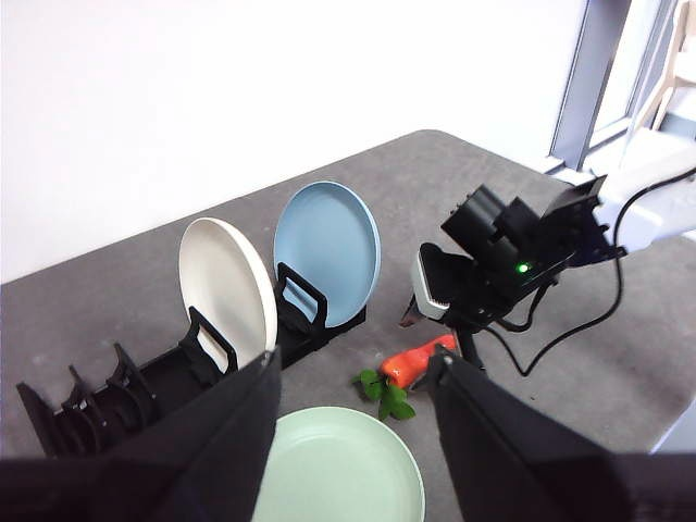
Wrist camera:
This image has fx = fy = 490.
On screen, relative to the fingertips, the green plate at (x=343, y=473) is lower.
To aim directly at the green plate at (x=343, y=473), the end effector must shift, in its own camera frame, down.
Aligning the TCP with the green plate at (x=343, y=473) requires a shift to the left.
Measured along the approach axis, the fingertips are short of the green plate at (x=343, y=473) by 30.2 cm.
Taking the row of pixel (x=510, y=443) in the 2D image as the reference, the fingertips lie above it.
